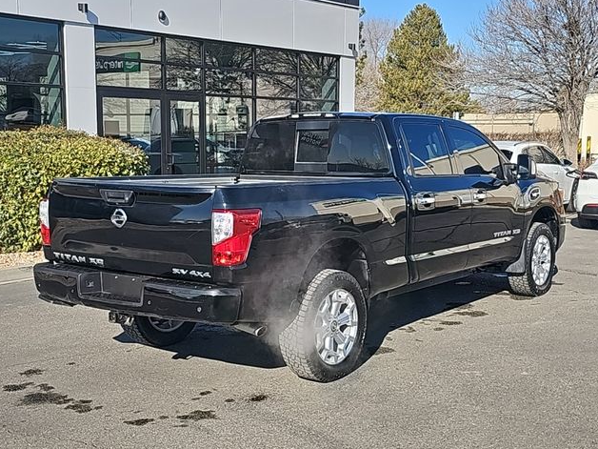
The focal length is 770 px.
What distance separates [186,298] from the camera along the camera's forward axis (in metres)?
4.79

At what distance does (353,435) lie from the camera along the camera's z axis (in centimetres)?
452

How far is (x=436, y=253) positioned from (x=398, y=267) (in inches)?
23.0

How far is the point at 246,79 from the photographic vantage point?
17.6 m

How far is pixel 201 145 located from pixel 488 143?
994 cm

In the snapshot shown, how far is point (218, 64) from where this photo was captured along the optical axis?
1696 centimetres

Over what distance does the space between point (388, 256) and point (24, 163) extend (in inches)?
251

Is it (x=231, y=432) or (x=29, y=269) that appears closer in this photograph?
(x=231, y=432)

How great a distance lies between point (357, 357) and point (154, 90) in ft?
36.4

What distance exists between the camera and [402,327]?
7.04 metres

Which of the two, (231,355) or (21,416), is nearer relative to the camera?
(21,416)

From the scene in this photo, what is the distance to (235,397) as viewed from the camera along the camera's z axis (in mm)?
5196

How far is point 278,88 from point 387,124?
12.3 m

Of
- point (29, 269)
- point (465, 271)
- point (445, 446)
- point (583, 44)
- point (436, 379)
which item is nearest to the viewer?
point (445, 446)

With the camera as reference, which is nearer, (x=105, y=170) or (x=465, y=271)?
(x=465, y=271)

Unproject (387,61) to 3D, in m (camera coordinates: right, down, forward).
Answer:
(4.24, -7.84, 37.09)

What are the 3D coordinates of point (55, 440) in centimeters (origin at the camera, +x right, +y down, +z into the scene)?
(-140, 125, 444)

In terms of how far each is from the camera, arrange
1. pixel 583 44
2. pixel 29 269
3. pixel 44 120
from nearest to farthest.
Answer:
pixel 29 269 < pixel 44 120 < pixel 583 44

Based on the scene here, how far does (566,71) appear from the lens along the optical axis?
2024 centimetres

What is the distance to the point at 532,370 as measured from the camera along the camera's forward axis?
5.75 metres

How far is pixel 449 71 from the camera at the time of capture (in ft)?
88.9

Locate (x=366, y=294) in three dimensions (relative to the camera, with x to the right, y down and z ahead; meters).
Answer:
(0.52, 0.54, 5.95)

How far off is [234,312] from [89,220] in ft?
4.25
